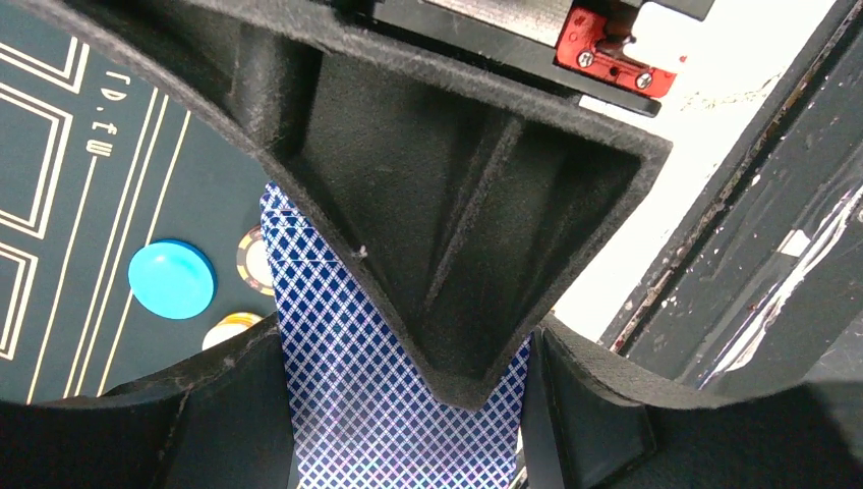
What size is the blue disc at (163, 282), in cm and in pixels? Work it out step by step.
Actual size: about 5.2 cm
Edges: (133, 293), (212, 266)
Size in the image = sqrt((212 - 133)^2 + (293 - 266)^2) = 83 px
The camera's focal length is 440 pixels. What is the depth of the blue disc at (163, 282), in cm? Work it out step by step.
Distance from the camera = focal length * actual size / size in the image = 440 * 5.2 / 83 = 27.6 cm
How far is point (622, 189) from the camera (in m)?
0.070
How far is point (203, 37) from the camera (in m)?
0.064
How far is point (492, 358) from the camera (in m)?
0.088
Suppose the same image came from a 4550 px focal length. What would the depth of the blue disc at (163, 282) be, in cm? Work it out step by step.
Distance from the camera = focal length * actual size / size in the image = 4550 * 5.2 / 83 = 285.1 cm
